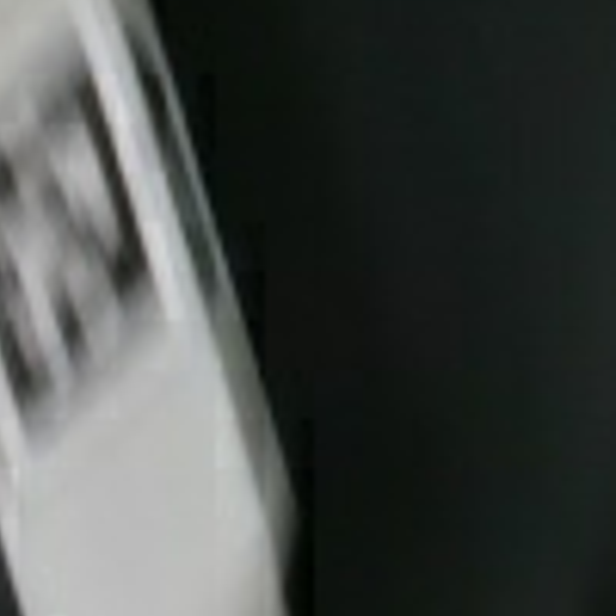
Comparing the spot at (582, 83) with the spot at (9, 471), the nearer to the camera is the spot at (9, 471).
Comparing the spot at (101, 582) with the spot at (335, 446), the nearer to the camera is the spot at (101, 582).
Comparing the spot at (274, 194) with the spot at (64, 267), the nearer to the camera is the spot at (64, 267).
The distance from the camera to the spot at (113, 150) is 125mm.
As the crow flies, the spot at (274, 194) to the spot at (582, 83) is 49mm.
The segment joining the spot at (113, 150) and the spot at (64, 267) has a length of 10mm.
